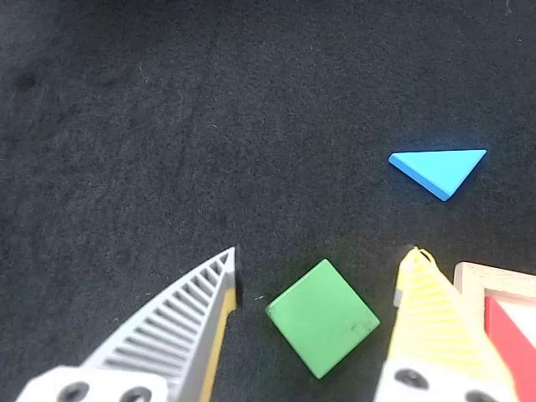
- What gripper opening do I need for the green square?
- 36mm
